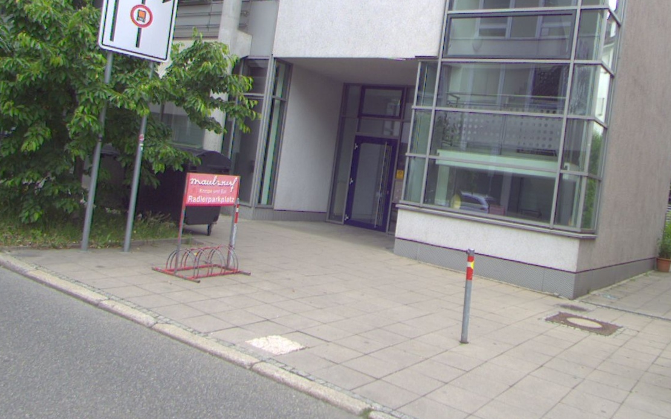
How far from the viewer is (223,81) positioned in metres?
8.98

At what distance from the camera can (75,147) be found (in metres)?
9.21

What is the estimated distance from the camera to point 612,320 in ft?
26.2

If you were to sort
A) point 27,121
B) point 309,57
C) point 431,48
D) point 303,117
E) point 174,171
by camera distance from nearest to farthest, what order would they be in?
point 27,121, point 174,171, point 431,48, point 309,57, point 303,117

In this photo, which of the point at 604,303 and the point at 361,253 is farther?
the point at 361,253

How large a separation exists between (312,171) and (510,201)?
500cm

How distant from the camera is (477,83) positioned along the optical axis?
1229 cm

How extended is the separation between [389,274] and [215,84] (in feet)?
12.7

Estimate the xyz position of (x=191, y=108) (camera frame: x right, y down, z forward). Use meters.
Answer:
(-2.04, -1.41, 8.77)

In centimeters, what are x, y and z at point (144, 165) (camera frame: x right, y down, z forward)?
(-293, -66, 956)

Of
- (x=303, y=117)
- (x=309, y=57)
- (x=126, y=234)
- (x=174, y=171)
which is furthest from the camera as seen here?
(x=303, y=117)

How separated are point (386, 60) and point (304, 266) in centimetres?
478

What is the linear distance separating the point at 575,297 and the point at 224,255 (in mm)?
5473

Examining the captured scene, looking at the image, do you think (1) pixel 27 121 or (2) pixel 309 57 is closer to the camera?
(1) pixel 27 121

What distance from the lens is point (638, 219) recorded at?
12773mm

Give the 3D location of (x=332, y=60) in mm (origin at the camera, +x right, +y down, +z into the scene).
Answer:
(-62, -3072, 12706)

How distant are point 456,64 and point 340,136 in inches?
196

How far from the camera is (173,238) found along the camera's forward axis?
9604 millimetres

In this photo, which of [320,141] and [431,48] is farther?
[320,141]

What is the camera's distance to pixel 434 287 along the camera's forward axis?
874cm

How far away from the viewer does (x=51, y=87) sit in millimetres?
7910

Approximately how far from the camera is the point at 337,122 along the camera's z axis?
1552 cm

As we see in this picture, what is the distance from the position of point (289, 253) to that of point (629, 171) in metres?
6.99
